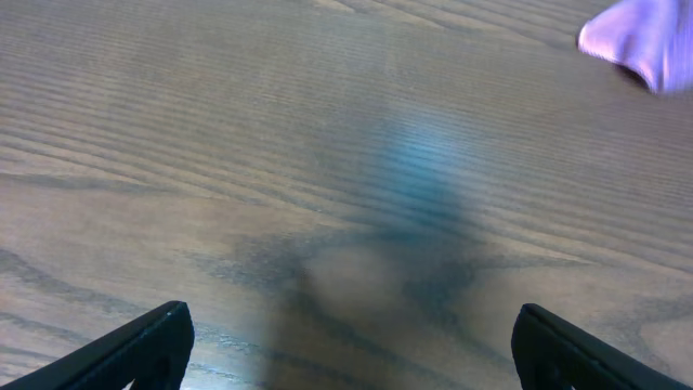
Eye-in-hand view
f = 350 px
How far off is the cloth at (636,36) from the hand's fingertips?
13.9 inches
